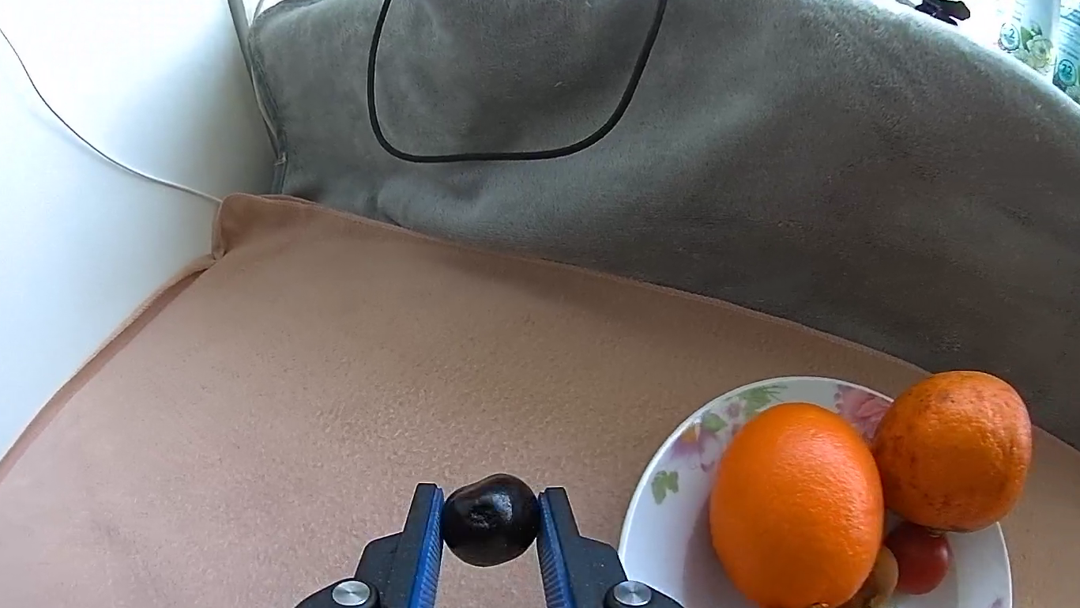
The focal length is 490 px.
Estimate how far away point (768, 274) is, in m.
0.210
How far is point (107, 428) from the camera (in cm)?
26.2
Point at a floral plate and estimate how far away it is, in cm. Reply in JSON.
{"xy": [663, 497], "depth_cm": 16.2}
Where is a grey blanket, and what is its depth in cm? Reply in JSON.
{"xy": [817, 154], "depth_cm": 15.1}
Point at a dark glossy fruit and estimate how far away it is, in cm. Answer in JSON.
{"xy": [491, 515], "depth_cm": 11.0}
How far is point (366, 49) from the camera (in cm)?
25.9
